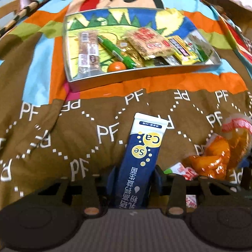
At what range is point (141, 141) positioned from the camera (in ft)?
0.518

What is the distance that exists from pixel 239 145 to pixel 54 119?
0.245m

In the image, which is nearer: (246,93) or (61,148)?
(61,148)

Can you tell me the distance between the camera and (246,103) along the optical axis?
22.4cm

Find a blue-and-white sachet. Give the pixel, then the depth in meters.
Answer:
[143, 155], 0.148 meters

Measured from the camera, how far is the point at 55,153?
15.7 centimetres

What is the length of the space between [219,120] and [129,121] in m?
0.155

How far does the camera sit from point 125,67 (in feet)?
0.779

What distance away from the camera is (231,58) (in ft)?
1.023

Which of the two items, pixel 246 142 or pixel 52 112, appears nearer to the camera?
pixel 246 142

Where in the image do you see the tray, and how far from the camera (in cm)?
(144,74), 25.0 cm

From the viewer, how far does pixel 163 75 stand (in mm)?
267

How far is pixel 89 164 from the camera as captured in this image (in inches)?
6.08

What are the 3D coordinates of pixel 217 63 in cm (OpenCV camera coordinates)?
(21.9, -15.6, 27.3)

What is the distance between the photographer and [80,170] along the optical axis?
0.489 feet

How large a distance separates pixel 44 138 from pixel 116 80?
0.487 feet

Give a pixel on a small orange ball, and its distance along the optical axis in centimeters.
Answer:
(116, 67), 23.2 centimeters

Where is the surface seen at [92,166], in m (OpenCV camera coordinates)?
(-0.039, 0.044, 0.154)

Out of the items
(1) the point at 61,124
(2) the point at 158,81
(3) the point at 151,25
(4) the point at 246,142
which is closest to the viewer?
(4) the point at 246,142

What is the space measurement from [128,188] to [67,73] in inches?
7.77
